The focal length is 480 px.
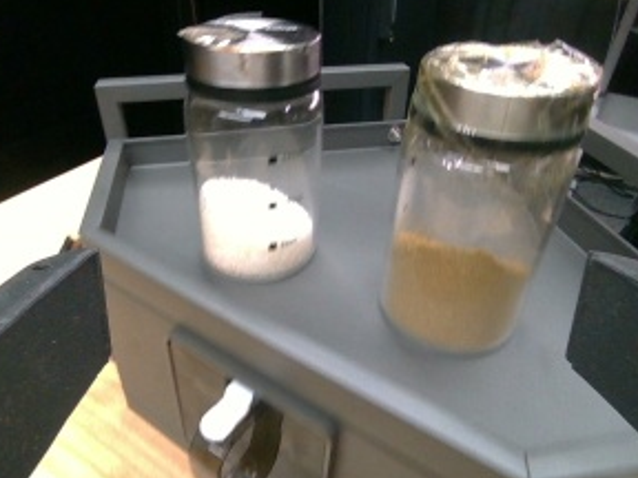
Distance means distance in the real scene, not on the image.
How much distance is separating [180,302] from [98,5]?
1186 mm

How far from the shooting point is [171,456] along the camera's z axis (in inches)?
9.11

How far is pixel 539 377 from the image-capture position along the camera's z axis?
0.563 feet

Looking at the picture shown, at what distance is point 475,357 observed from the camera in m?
0.18

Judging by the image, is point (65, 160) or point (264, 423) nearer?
point (264, 423)

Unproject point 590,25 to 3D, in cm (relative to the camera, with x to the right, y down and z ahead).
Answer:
(104.6, -82.7, 189.0)

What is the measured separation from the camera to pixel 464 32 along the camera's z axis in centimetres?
204.9

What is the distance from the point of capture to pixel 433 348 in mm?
180

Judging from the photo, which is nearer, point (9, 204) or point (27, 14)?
point (9, 204)

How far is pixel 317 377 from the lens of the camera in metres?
0.14

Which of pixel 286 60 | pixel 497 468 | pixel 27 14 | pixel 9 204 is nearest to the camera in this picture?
pixel 497 468

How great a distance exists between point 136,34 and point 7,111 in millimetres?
393

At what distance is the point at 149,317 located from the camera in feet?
0.60

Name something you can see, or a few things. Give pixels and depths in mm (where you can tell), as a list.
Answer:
- brown jar (481, 202)
- rack (158, 191): 257 mm
- white jar (255, 149): 174 mm

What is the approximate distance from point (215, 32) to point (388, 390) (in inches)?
5.37

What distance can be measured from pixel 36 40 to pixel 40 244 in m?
0.85

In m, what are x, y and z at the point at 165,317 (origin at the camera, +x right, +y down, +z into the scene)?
(-0.057, 0.029, 0.176)

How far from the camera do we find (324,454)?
0.15 m
